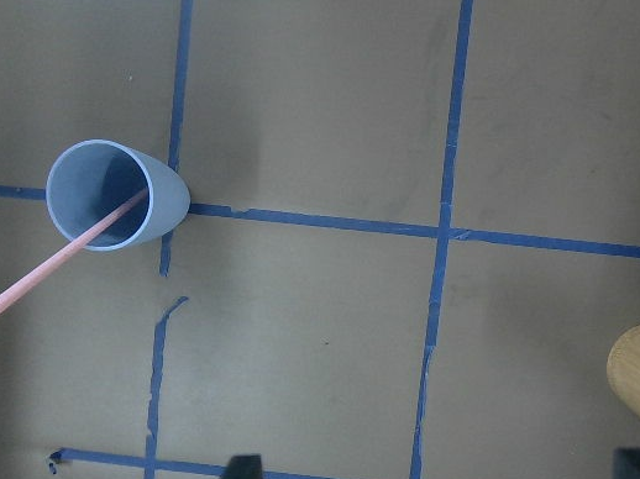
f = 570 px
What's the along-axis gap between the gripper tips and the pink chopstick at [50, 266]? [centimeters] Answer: 22.5
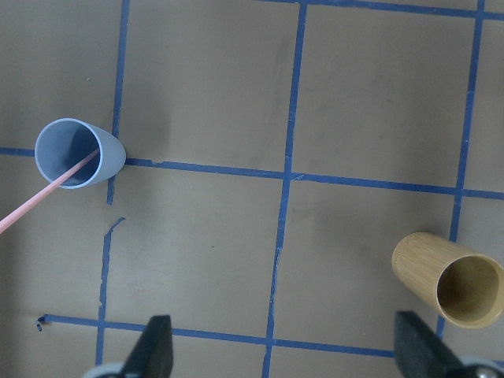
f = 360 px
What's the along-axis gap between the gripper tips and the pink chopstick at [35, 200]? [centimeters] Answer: 22.5
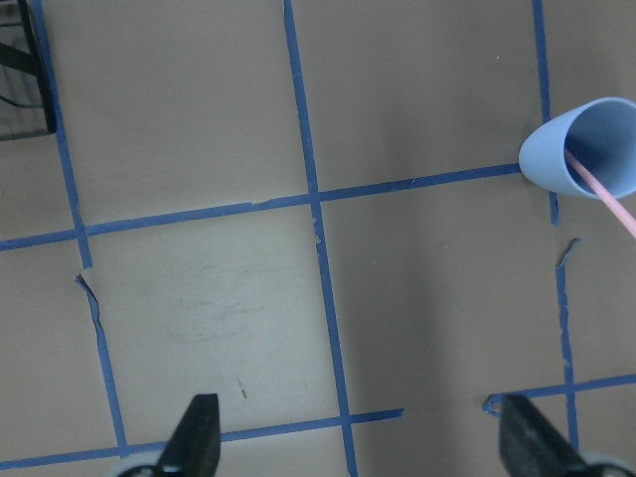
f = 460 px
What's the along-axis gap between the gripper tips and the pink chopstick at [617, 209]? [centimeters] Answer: 19.6
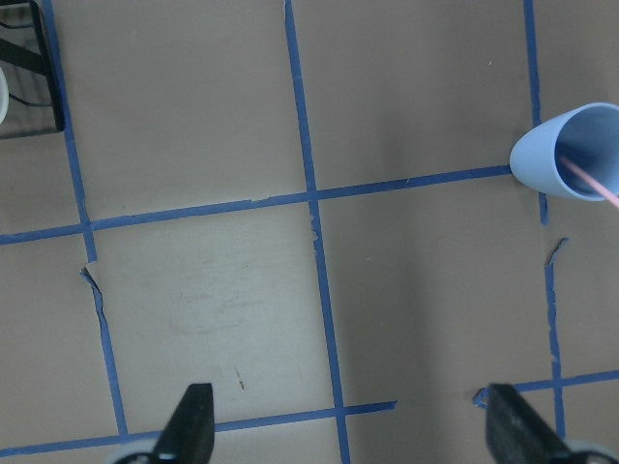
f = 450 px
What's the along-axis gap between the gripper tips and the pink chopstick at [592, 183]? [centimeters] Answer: 25.1
